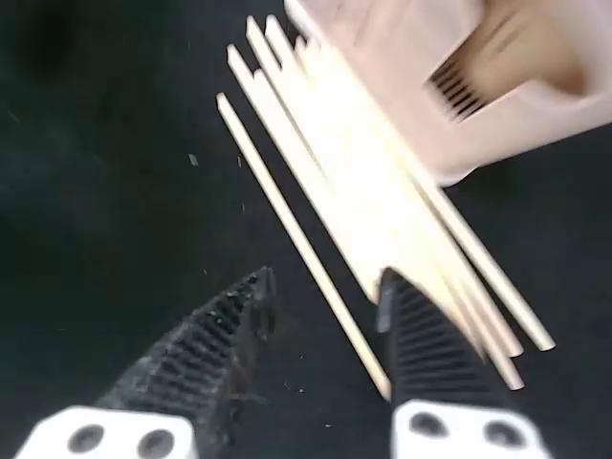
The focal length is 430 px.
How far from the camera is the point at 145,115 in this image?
0.732 ft

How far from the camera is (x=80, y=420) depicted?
0.252ft

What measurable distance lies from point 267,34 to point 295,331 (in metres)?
0.158

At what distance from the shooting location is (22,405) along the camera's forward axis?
209mm

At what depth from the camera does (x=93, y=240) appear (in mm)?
217

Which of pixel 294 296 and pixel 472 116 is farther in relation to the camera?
pixel 294 296

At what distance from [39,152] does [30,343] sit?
0.094m

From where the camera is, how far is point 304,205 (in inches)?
9.04

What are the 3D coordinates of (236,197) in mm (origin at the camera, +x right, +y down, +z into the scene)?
(-33, -14, 226)

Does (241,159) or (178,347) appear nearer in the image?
(178,347)

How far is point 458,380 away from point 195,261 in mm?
159

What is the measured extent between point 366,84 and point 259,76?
0.186 ft

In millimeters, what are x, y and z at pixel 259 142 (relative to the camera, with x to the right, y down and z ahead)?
(-22, -44, 229)

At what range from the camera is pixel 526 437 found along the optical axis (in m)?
0.075

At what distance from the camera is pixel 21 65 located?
0.712 feet

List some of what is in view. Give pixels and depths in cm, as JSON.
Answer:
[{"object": "single chopstick", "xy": [306, 251], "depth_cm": 22.7}]

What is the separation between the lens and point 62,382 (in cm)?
21.2

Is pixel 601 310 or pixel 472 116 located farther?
pixel 601 310
